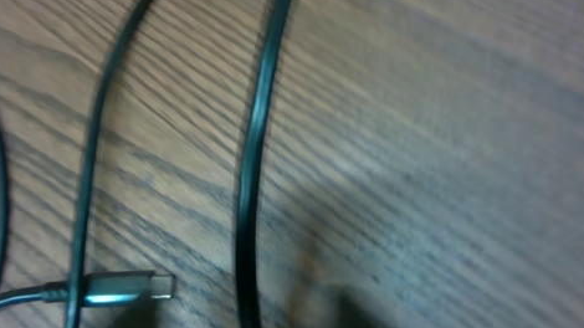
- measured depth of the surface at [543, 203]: 13.7 centimetres.
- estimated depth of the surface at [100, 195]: 14.4 centimetres.
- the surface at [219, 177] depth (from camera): 14.4 centimetres.
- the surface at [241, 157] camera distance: 14.5 centimetres.
